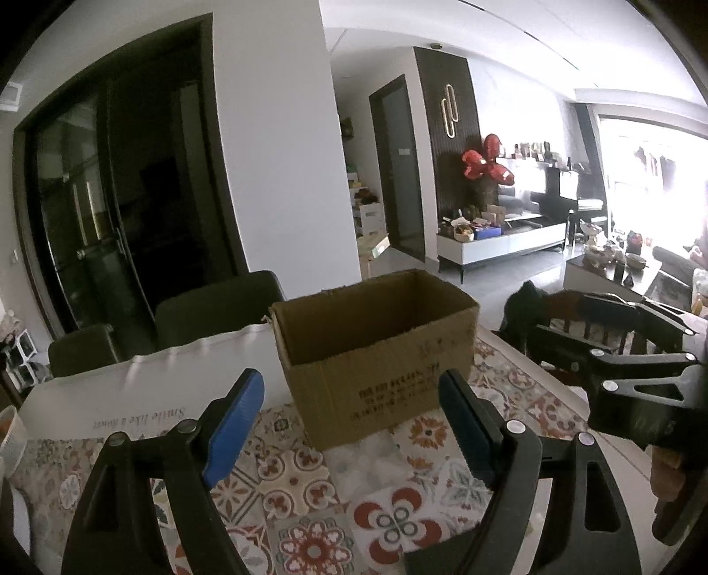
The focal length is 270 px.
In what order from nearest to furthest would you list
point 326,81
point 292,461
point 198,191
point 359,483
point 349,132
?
1. point 359,483
2. point 292,461
3. point 326,81
4. point 198,191
5. point 349,132

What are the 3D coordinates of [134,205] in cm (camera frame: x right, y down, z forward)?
(-120.9, -53.1, 109.1)

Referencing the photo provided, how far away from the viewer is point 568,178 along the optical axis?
2498 millimetres

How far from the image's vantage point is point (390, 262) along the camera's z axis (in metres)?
3.125

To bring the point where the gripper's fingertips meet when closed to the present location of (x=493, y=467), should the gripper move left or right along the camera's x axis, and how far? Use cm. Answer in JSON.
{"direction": "right", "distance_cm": 4.1}

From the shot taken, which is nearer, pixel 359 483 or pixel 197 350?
pixel 359 483

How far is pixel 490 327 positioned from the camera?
171.4cm

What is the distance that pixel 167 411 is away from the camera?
0.390 meters

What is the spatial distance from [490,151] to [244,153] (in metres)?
2.380

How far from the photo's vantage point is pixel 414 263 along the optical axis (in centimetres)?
293.6

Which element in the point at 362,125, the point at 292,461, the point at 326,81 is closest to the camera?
the point at 292,461

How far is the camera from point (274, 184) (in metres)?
1.207

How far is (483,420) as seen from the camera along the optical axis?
74 mm

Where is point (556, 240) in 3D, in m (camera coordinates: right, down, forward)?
(2.580, -0.756, 2.639)

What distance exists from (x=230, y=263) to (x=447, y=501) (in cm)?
143.2

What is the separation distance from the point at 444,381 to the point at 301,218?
133.0 centimetres

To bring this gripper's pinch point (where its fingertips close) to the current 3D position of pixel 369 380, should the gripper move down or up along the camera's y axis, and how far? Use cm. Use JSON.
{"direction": "down", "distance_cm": 4.9}

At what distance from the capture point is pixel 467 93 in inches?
77.40

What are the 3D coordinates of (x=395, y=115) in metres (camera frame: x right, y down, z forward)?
(0.521, -2.161, 2.612)

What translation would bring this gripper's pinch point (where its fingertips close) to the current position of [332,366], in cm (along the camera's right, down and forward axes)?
(-1.7, 2.8, 12.5)

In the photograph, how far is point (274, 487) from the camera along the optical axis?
0.874 ft

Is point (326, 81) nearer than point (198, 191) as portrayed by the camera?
Yes

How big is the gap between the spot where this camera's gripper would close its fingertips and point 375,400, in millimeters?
188

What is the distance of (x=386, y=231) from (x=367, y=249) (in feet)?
5.719

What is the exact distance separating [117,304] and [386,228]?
321.5cm

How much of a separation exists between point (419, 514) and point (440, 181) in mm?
2589

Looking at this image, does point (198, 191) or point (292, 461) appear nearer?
point (292, 461)
